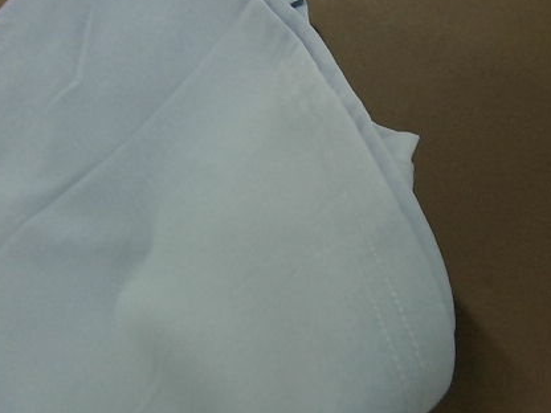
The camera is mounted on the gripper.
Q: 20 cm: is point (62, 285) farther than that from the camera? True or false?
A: True
